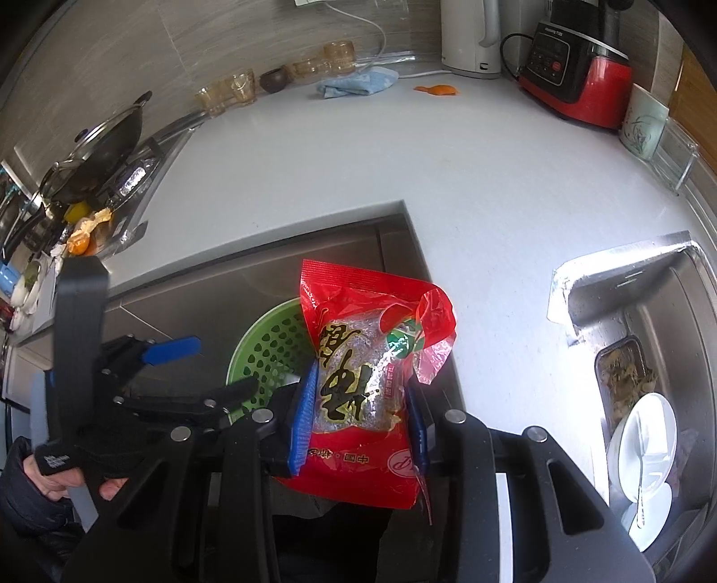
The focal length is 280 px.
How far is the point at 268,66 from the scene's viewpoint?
1.676 feet

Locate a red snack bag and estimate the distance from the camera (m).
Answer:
[367,358], 0.113 m

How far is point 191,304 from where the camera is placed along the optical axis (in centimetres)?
38.0

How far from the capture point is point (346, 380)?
0.357 feet

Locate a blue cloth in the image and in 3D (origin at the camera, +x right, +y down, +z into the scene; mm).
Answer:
(358, 80), at (2, -395, 397)

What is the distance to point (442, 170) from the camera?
0.895 feet

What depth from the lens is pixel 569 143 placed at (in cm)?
28.1

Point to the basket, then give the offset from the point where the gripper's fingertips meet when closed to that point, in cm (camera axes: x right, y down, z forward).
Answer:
(269, 350), offset (-14.8, 5.4, 30.6)

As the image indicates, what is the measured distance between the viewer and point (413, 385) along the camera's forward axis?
9.7cm

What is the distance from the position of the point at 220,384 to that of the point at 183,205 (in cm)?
65.2

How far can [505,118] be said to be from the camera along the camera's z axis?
0.325m

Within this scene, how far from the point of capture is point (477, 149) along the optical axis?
287mm

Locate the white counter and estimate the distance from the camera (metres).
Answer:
(358, 152), 0.313 metres

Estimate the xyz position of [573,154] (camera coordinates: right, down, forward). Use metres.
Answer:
(0.312, -0.202, 0.267)

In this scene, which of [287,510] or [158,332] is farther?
[287,510]

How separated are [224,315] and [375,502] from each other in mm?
407

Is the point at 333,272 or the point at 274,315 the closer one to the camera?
the point at 333,272

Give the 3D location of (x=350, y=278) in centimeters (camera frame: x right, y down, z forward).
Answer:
(-0.4, -0.9, 14.5)

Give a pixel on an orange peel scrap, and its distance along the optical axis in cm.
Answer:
(437,89), 38.5 cm

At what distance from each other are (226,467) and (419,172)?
300 mm

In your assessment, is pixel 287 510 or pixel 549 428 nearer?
pixel 549 428

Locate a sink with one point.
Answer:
(650, 358)

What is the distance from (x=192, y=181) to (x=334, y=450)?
1.512 feet
